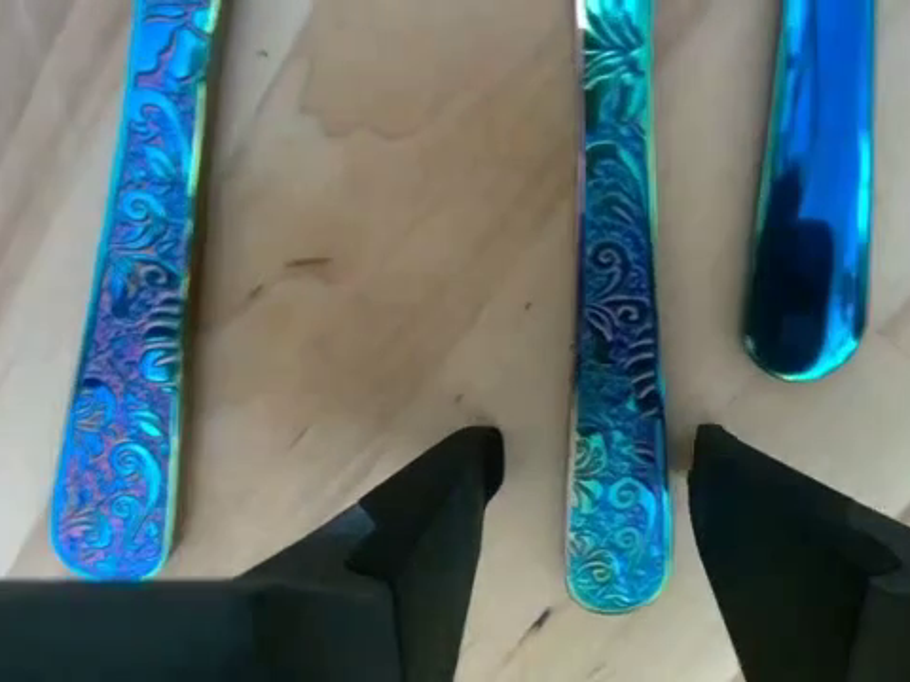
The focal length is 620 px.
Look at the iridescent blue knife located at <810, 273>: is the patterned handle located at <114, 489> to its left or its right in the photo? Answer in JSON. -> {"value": "left"}
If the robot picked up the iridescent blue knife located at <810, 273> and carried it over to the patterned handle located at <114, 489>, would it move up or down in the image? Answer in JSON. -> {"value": "down"}
